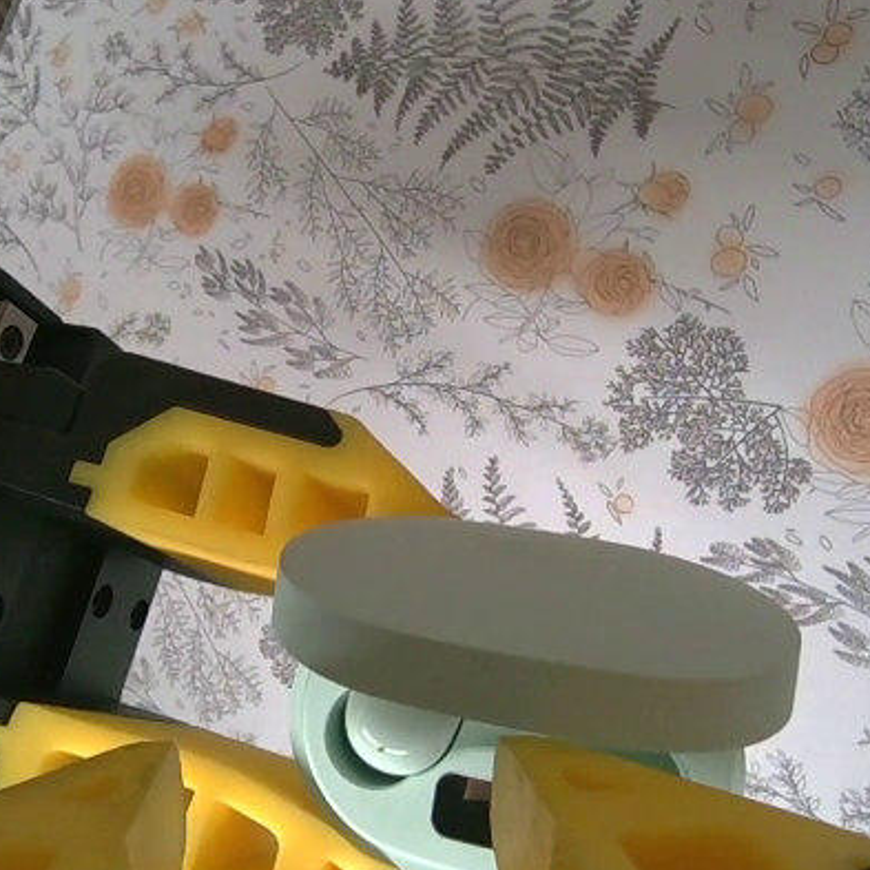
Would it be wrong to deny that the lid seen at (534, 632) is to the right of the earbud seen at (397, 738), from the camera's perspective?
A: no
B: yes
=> B: yes
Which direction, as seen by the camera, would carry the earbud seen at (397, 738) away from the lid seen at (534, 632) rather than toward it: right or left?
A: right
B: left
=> B: left
